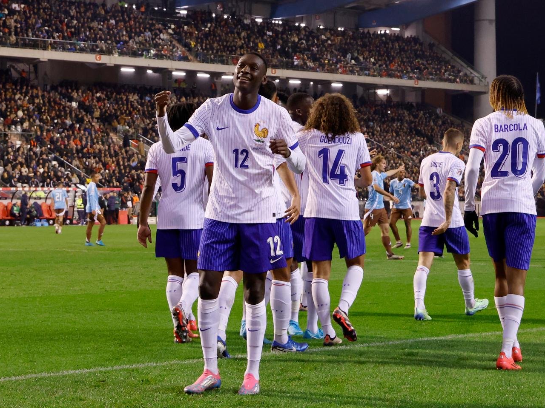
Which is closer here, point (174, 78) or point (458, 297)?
point (458, 297)

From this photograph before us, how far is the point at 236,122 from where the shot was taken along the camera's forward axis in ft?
16.9

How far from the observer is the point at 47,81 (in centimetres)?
4721

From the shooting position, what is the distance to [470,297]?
28.3ft

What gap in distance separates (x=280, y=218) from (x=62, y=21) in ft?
142

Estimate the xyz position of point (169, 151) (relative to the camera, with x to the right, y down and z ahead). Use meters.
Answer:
(-0.65, -0.34, 4.91)

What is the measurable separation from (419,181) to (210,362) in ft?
17.4

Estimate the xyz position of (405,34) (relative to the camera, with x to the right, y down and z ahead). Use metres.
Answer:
(10.99, -14.06, 64.05)

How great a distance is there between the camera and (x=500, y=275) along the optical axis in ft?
19.9

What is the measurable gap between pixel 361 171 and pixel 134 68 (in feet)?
147

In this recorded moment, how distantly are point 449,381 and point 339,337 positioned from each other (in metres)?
2.15

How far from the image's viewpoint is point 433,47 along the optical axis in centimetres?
6415

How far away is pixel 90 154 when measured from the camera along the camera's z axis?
39.2 m

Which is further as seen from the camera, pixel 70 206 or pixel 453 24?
pixel 453 24

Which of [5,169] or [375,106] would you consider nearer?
[5,169]

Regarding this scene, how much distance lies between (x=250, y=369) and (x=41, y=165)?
33.5 m

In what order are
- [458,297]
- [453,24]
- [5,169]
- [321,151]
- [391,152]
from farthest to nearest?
1. [453,24]
2. [391,152]
3. [5,169]
4. [458,297]
5. [321,151]

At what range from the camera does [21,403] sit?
4676 mm

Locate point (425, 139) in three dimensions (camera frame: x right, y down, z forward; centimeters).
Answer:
(1109, -469, 5586)

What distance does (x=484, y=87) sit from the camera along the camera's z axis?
60.1 m

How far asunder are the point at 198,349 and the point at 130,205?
3087 centimetres

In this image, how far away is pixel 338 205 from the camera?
6.81 m

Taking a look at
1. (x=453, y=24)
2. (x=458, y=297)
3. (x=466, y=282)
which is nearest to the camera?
(x=466, y=282)
